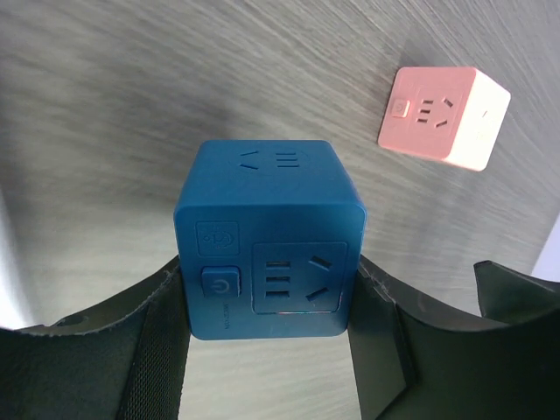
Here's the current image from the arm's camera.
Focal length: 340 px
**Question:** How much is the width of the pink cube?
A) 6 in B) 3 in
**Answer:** B

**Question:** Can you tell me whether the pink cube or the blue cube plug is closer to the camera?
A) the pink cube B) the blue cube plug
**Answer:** B

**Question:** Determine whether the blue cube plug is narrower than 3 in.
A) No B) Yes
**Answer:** B

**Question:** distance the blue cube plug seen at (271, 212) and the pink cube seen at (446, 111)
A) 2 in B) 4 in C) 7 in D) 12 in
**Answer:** C

